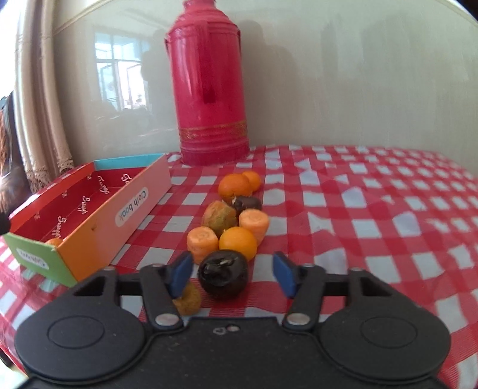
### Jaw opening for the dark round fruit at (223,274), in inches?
The dark round fruit at (223,274) is approximately 1.5 in in width.

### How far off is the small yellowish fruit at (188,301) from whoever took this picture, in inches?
From the viewpoint of this photo, the small yellowish fruit at (188,301) is 5.5 in away.

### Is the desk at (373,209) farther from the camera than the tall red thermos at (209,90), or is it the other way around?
Of the desk at (373,209) and the tall red thermos at (209,90), the one sitting further away is the tall red thermos.

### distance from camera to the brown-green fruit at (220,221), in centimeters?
From where the picture was taken, the brown-green fruit at (220,221) is about 21.1 cm away.

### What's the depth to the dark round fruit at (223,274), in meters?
The z-distance from the camera to the dark round fruit at (223,274) is 0.149 m.

